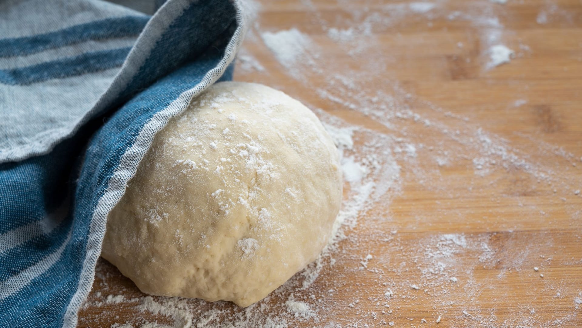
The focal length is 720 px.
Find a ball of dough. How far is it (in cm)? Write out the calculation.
Pixel: (227, 199)
Edges: (130, 278), (320, 124)
Size in the image = √((320 - 130)² + (278 - 124)²) = 245 px
True size ≈ 17.5 cm
Depth = focal length × true size / size in the image = 720 × 17.5 / 245 = 51.4 cm
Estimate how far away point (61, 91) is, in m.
0.625
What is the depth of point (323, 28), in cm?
75.0
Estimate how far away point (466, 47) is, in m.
0.731
